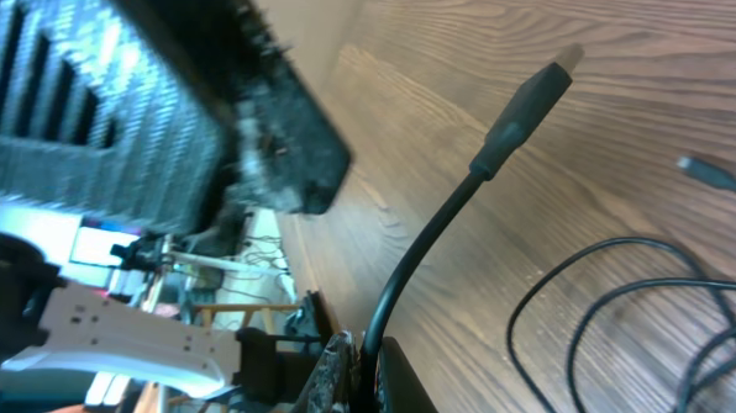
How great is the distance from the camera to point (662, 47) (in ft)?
0.98

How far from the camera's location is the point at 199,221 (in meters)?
0.05

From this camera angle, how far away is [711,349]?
0.23m

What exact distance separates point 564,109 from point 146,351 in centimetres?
44.3

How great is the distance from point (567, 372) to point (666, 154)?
0.569ft

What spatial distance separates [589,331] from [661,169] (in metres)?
0.13

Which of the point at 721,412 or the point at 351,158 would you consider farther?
the point at 721,412

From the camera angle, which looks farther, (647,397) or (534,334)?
(534,334)

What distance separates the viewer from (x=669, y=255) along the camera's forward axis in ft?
0.85

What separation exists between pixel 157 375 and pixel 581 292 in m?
0.39

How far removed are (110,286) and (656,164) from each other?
2989mm

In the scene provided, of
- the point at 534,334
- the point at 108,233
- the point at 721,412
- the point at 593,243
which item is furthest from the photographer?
the point at 108,233

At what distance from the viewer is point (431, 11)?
60.3 cm

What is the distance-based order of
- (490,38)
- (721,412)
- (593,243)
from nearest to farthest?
(721,412) < (593,243) < (490,38)

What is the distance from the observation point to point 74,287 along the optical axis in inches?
13.16

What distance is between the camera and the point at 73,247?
2.81m

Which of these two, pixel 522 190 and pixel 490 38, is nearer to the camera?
pixel 522 190

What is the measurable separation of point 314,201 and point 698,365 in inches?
10.70

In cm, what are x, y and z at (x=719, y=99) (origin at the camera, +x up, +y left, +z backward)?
(7.1, -23.2, -25.9)

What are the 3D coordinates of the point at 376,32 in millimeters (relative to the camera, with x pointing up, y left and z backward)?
(329, -15, -757)

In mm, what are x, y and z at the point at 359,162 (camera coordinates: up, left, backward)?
(74, 13, -668)

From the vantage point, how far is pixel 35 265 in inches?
12.36

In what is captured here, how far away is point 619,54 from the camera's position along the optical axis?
0.33m
